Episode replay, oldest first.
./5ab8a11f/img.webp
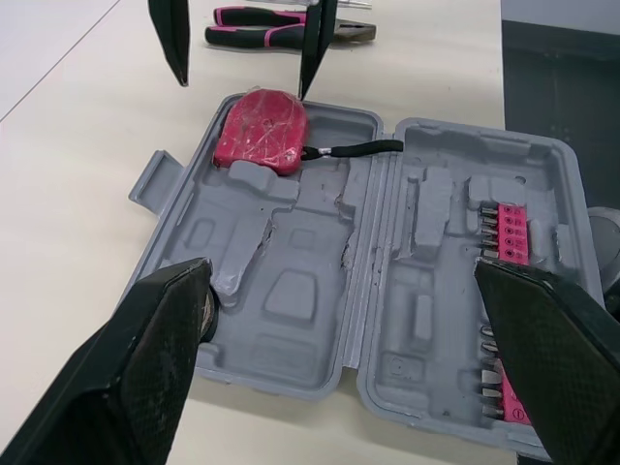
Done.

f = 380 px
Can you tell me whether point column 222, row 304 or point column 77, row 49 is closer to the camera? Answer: point column 222, row 304
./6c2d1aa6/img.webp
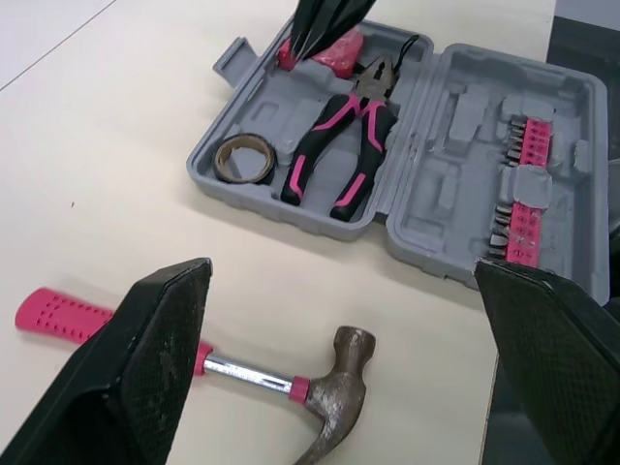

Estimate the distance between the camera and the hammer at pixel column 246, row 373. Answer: approx. 18.3 cm
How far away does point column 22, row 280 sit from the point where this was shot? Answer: approx. 21.6 cm
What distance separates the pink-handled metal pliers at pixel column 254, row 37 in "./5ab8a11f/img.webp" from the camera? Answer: approx. 34.6 cm
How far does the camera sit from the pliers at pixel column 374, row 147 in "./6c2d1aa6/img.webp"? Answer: approx. 24.7 cm
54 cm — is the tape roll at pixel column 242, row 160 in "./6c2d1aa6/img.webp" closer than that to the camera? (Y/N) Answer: Y
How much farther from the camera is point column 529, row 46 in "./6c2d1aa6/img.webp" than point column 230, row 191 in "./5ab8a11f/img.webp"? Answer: 8.9 cm
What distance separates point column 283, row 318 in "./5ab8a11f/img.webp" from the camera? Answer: approx. 20.8 cm
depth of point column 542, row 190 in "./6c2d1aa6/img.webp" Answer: approx. 23.2 cm
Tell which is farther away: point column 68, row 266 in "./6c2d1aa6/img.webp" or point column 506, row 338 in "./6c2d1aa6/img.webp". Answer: point column 68, row 266 in "./6c2d1aa6/img.webp"
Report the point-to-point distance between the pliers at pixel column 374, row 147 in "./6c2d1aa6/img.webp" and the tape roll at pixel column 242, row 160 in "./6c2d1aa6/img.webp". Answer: approx. 8.6 cm
